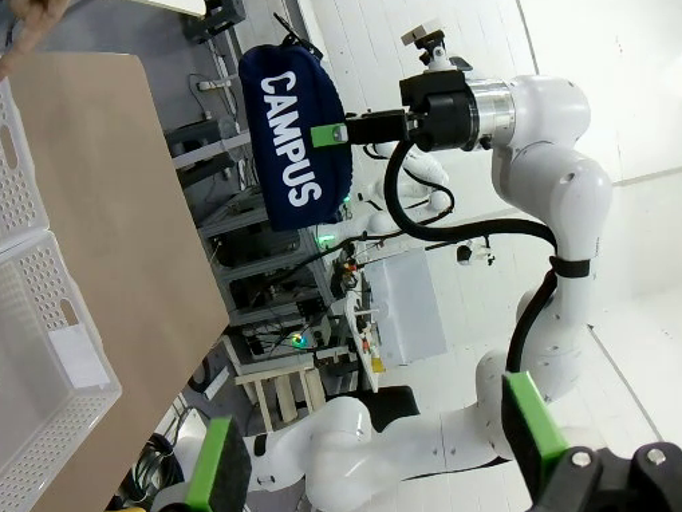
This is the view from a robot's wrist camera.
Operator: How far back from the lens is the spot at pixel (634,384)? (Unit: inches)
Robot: Roughly 128.9 inches.
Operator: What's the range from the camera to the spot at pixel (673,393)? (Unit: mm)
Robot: Roughly 2984 millimetres.
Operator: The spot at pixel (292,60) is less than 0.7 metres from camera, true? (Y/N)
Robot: Y.
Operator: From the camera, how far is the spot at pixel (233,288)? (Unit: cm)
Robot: Roughly 272.0 centimetres.
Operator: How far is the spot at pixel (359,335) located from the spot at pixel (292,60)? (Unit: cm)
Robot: Roughly 215.0 centimetres.
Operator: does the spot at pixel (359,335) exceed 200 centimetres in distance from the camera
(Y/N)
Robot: Y.
